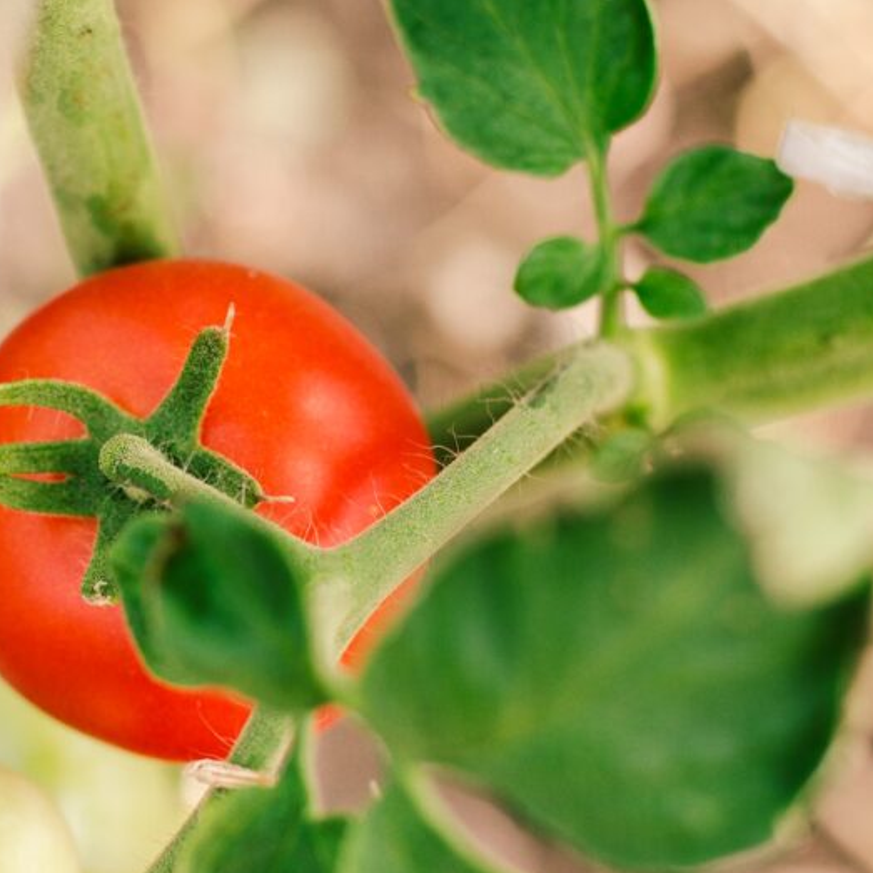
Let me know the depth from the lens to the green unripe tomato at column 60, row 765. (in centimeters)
25.9 centimeters.
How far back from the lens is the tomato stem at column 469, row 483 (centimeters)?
I'd estimate 19.3 centimeters.
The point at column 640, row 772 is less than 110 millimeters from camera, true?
No.
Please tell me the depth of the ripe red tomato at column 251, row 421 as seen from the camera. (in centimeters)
I'd say 21.2 centimeters.
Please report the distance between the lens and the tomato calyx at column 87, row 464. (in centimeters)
Looks like 20.5 centimeters.
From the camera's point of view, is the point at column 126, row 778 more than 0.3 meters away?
No.
